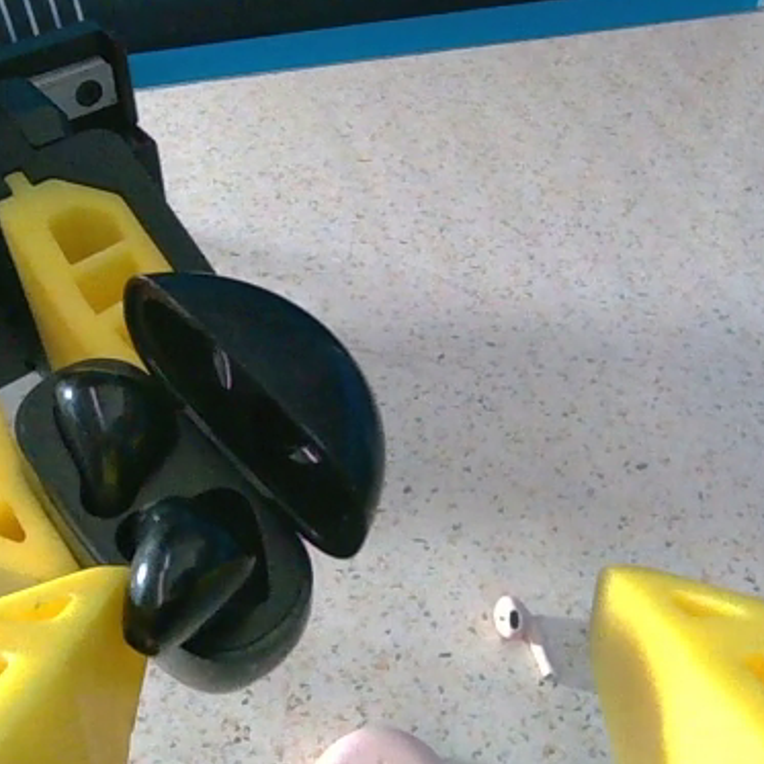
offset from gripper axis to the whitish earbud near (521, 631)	Right by 2 in, down by 7 in.
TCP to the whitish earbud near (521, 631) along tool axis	6 in.
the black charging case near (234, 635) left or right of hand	Left.
